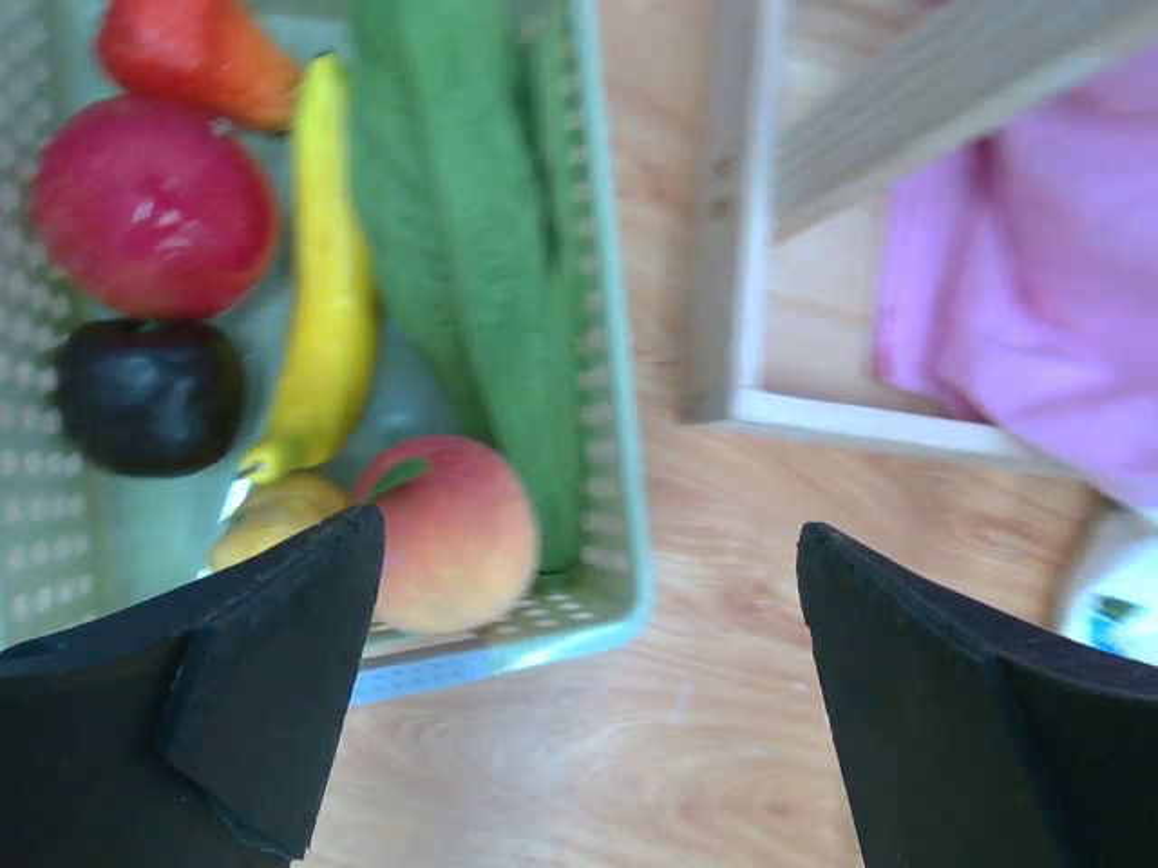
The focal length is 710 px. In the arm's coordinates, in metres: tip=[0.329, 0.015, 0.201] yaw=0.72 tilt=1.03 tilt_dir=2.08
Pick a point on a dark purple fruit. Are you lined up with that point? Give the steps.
Dark purple fruit: pixel (151, 396)
Going straight down, the gripper lands at: (497, 525)
Offset right in the image ≈ -0.116 m
Offset up in the image ≈ 0.042 m
Image right, in the arm's axes = (cos(yaw), sin(yaw)) = (cos(0.72), sin(0.72)) = (0.752, 0.659)
Image up, in the arm's axes = (-sin(yaw), cos(yaw)) = (-0.659, 0.752)
Move = offset right × image right + offset up × image up = -0.116 × (0.752, 0.659) + 0.042 × (-0.659, 0.752) = (-0.115, -0.045) m
Goal = tip + move = (0.329, 0.015) + (-0.115, -0.045) = (0.214, -0.030) m
Length of the move = √((-0.115)² + (-0.045)²) = 0.123 m
Lined up (within 0.02 m)? 0.123 ≥ 0.02, so no
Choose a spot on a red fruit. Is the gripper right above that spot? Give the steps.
Red fruit: pixel (154, 208)
Going straight down, the gripper lands at: (497, 525)
Offset right in the image ≈ -0.116 m
Offset up in the image ≈ 0.102 m
Image right, in the arm's axes = (cos(yaw), sin(yaw)) = (cos(0.72), sin(0.72)) = (0.752, 0.659)
Image up, in the arm's axes = (-sin(yaw), cos(yaw)) = (-0.659, 0.752)
Move = offset right × image right + offset up × image up = -0.116 × (0.752, 0.659) + 0.102 × (-0.659, 0.752) = (-0.154, 0.000) m
Goal = tip + move = (0.329, 0.015) + (-0.154, 0.000) = (0.175, 0.015) m
Length of the move = √((-0.154)² + 0.000²) = 0.154 m
Lined up (within 0.02 m)? 0.154 ≥ 0.02, so no
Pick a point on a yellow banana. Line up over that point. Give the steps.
Yellow banana: pixel (332, 348)
Going straight down, the gripper lands at: (497, 525)
Offset right in the image ≈ -0.059 m
Offset up in the image ≈ 0.068 m
Image right, in the arm's axes = (cos(yaw), sin(yaw)) = (cos(0.72), sin(0.72)) = (0.752, 0.659)
Image up, in the arm's axes = (-sin(yaw), cos(yaw)) = (-0.659, 0.752)
Move = offset right × image right + offset up × image up = -0.059 × (0.752, 0.659) + 0.068 × (-0.659, 0.752) = (-0.089, 0.012) m
Goal = tip + move = (0.329, 0.015) + (-0.089, 0.012) = (0.240, 0.027) m
Length of the move = √((-0.089)² + 0.012²) = 0.090 m
Lined up to begin with (within 0.02 m)? 0.090 ≥ 0.02, so no
